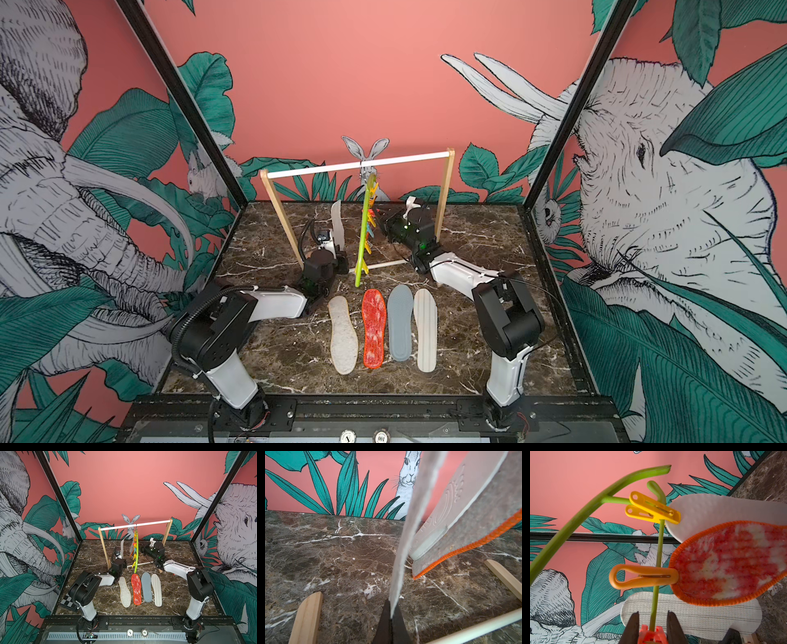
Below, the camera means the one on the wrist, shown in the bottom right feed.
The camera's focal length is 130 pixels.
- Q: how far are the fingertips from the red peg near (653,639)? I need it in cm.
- Around 1.2 cm
